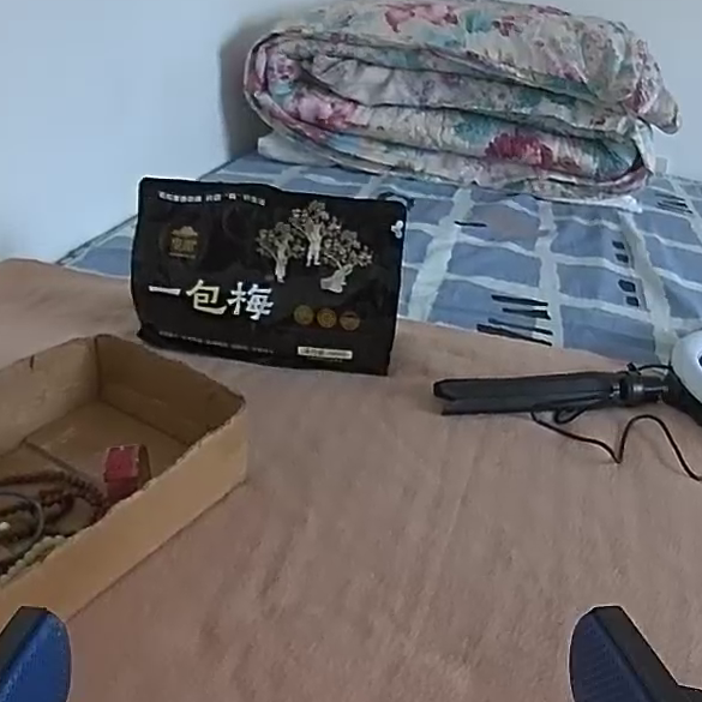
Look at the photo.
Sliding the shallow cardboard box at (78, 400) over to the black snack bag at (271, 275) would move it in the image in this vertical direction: up.
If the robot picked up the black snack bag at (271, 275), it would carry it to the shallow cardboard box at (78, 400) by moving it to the left in the frame.
